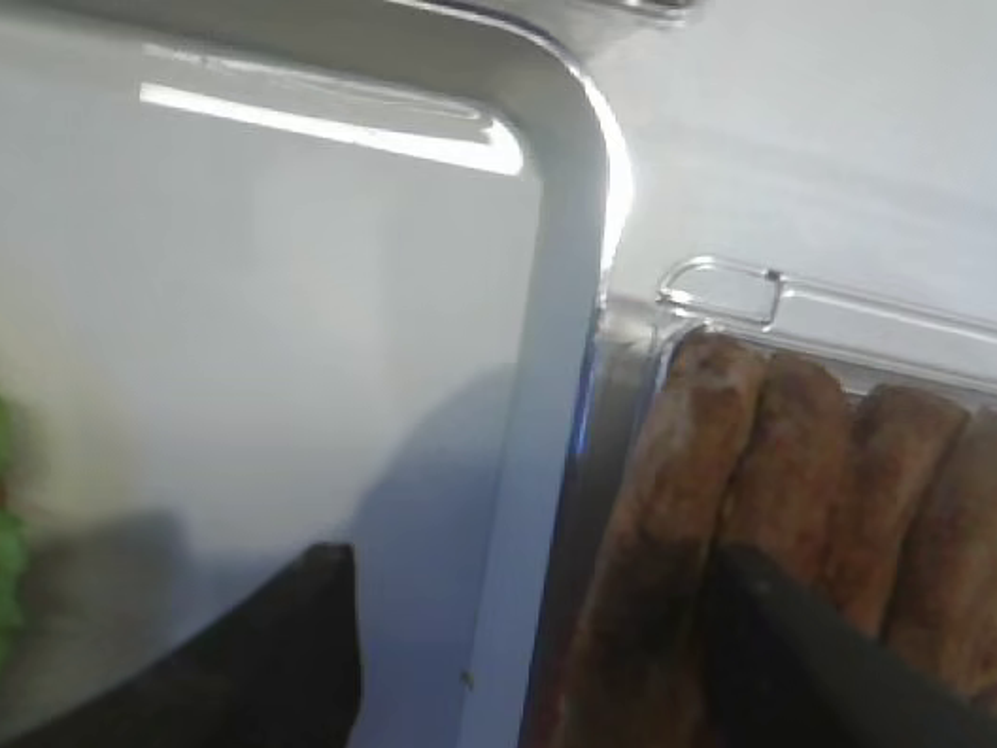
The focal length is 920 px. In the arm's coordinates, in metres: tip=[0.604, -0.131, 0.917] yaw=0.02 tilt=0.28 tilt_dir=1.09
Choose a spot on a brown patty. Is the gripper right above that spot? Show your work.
Brown patty: at (620, 718)
Going straight down, the gripper lands at: (485, 491)
Error right in the image ≈ 0.015 m
Error up in the image ≈ -0.021 m
Image right, in the arm's axes = (cos(yaw), sin(yaw)) = (cos(0.02), sin(0.02)) = (1.000, 0.020)
Image up, in the arm's axes = (-sin(yaw), cos(yaw)) = (-0.020, 1.000)
Move = error right * image right + error up * image up = 0.015 * (1.000, 0.020) + (-0.021) * (-0.020, 1.000) = (0.015, -0.021) m
New position = tip + move = (0.604, -0.131) + (0.015, -0.021) = (0.619, -0.152) m
Length of the move = sqrt(0.015^2 + (-0.021)^2) = 0.026 m
Lined up (within 0.02 m)? 0.026 >= 0.02, so no
